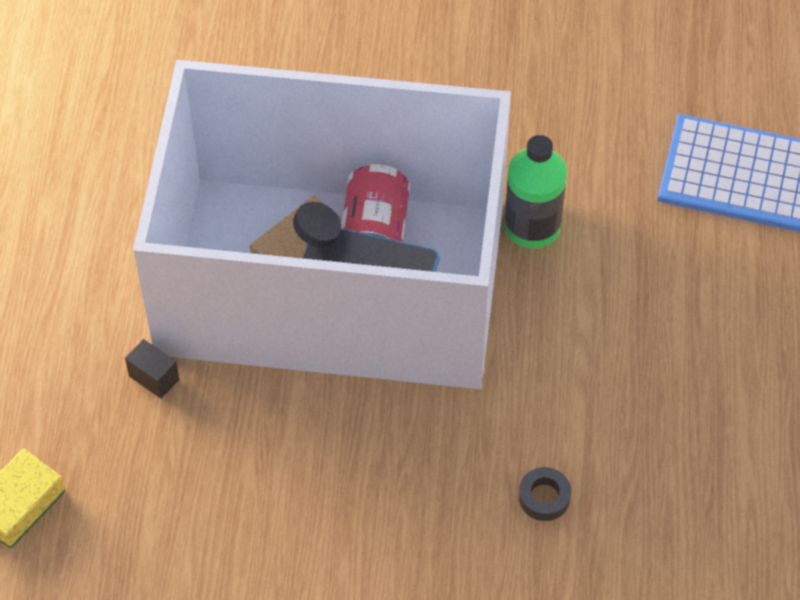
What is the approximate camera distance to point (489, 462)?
232.8 cm

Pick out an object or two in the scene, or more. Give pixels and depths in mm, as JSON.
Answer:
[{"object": "bottle", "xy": [535, 194], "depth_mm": 2387}, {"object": "block", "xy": [152, 368], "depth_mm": 2345}]

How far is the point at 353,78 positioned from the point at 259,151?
0.610ft

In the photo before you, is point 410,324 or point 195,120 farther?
point 195,120

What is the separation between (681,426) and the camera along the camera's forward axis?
2352mm

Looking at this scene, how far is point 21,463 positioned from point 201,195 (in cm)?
42.2

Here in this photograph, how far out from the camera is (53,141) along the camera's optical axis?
8.419 feet

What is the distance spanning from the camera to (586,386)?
7.809 ft

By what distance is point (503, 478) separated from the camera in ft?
7.60

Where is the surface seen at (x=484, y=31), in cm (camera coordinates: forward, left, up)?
(265.8, -10.8, 34.3)

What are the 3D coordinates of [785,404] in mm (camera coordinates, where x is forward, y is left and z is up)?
(2367, -439, -119)

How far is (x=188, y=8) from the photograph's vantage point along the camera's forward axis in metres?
2.68

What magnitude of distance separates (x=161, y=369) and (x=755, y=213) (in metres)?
0.73

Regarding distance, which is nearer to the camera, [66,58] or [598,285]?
[598,285]

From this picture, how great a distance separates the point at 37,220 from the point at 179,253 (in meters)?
0.35

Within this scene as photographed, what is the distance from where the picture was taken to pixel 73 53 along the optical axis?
2.64m

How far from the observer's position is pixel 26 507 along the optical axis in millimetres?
2260

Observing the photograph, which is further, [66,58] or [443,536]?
[66,58]
